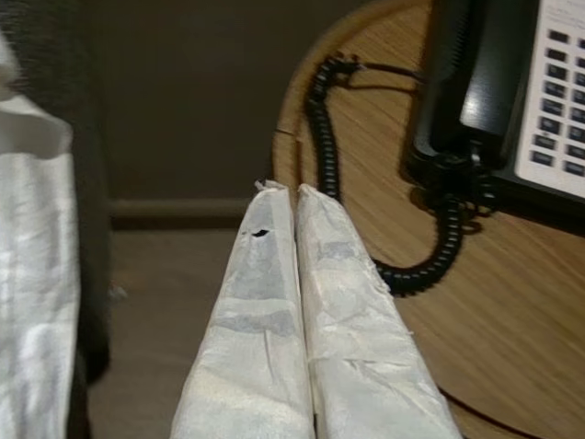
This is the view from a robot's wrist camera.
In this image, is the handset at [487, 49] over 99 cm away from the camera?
Nope
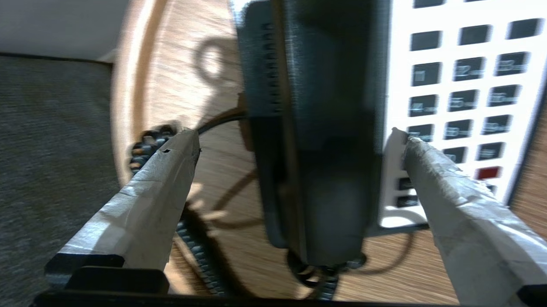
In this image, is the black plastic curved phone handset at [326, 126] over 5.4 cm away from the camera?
Yep
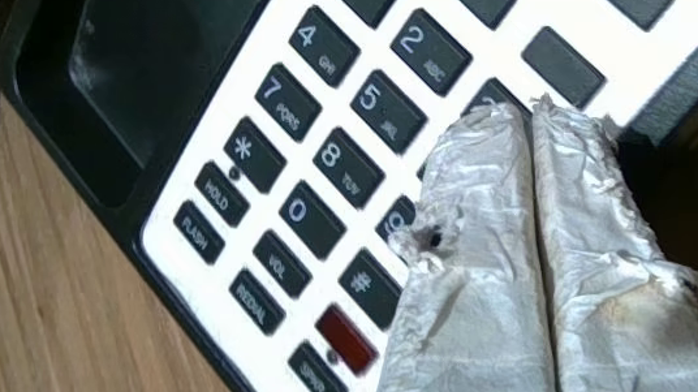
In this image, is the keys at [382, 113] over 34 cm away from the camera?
Nope
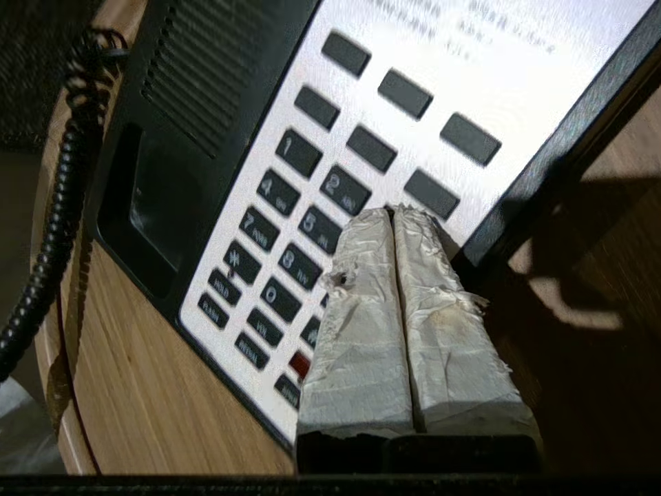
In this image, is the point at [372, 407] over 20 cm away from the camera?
Nope
